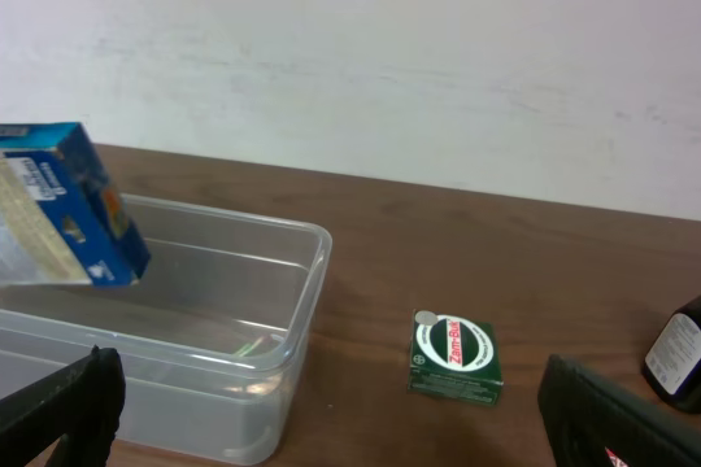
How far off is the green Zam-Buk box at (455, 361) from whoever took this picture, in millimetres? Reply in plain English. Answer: The green Zam-Buk box at (455, 361) has a depth from the camera of 292 millimetres.
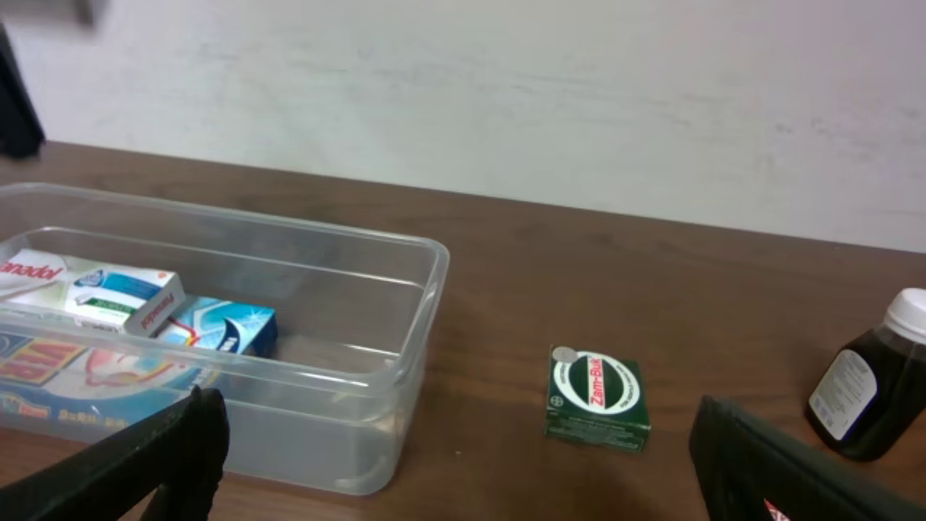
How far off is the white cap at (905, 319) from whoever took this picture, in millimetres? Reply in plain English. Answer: The white cap at (905, 319) has a depth from the camera of 266 millimetres.
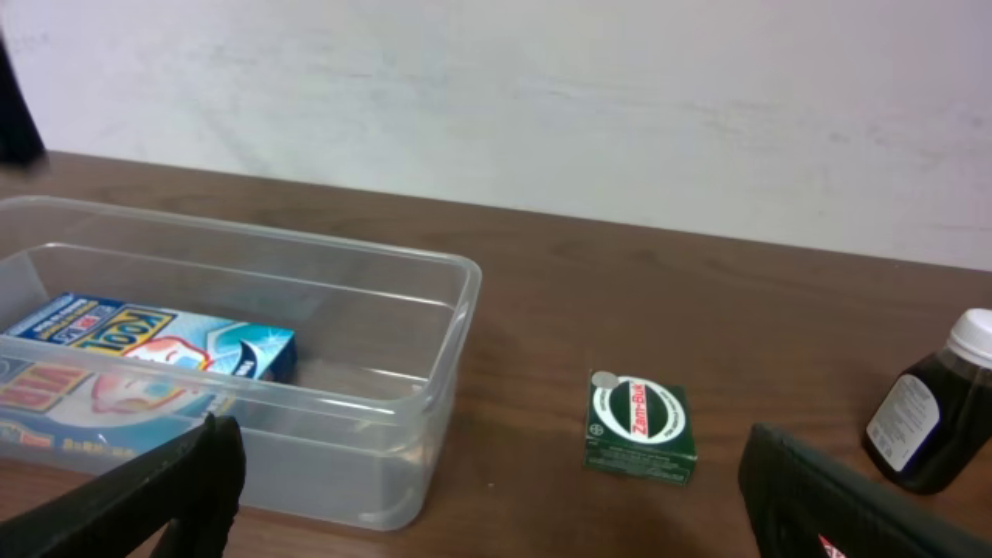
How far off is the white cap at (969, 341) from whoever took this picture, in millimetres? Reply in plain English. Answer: The white cap at (969, 341) has a depth from the camera of 266 millimetres.
